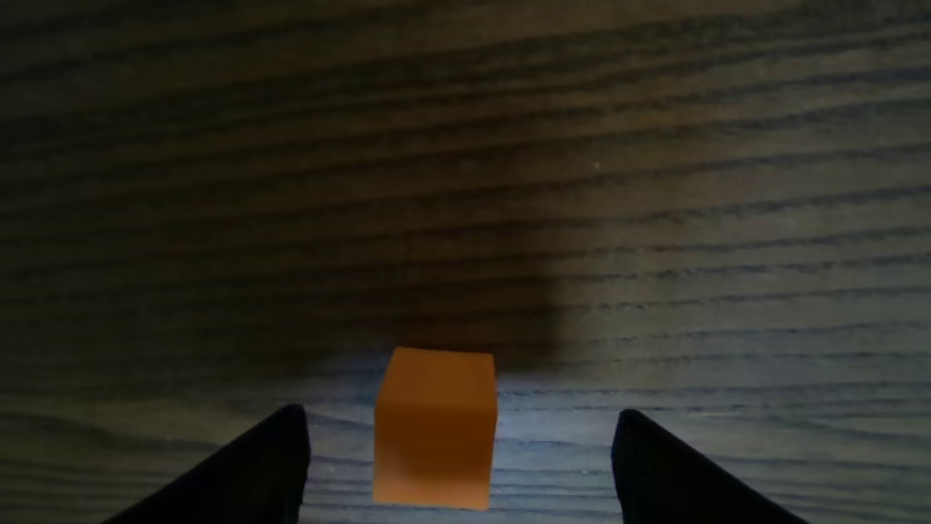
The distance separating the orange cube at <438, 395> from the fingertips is 0.9 cm.
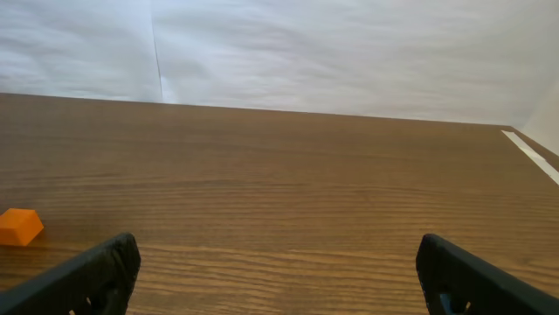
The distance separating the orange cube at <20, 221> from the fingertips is 32.4 cm.
